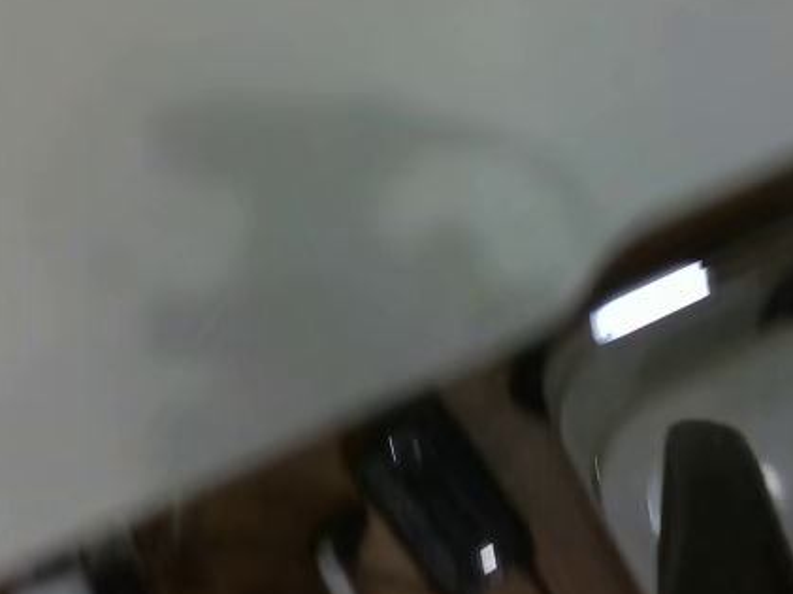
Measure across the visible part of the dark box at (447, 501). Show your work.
Actual size ≈ 12.8 cm
Edges: (399, 538), (490, 471)
Apparent size = sqrt((490 - 399)^2 + (538 - 471)^2) = 113 px
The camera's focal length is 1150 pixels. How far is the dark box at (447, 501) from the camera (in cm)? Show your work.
Distance from the camera = focal length * actual size / apparent size = 1150 * 12.8 / 113 = 130.3 cm
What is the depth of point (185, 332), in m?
0.468
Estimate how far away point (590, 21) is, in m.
0.473
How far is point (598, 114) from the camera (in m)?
0.477
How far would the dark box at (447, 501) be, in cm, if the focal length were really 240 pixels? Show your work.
Distance from the camera = focal length * actual size / apparent size = 240 * 12.8 / 113 = 27.2 cm
